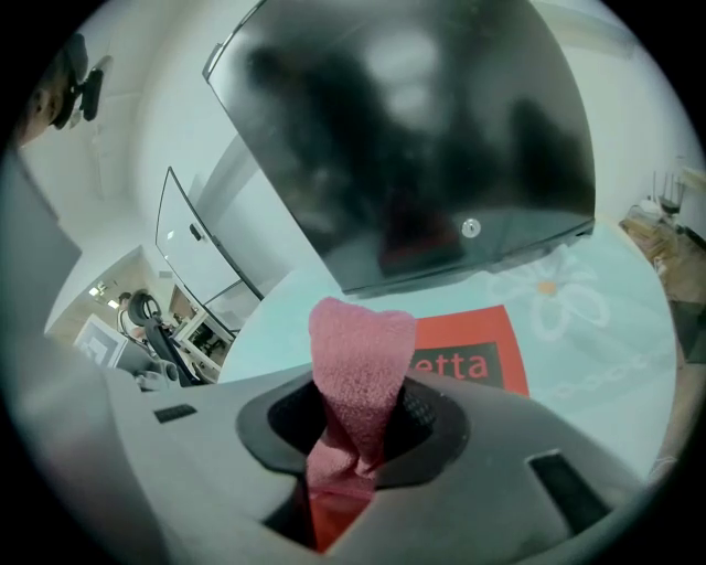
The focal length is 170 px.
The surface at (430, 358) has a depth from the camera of 11.6 cm.
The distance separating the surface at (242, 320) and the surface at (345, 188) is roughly 221.2 cm.
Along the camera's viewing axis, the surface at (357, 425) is 6.6 cm out.
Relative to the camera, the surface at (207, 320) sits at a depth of 202.9 cm.
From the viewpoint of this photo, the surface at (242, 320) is 179.9 cm away.
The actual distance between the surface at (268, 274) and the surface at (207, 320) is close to 187.9 cm.
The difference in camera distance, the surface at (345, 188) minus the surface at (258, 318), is -31.2 cm.
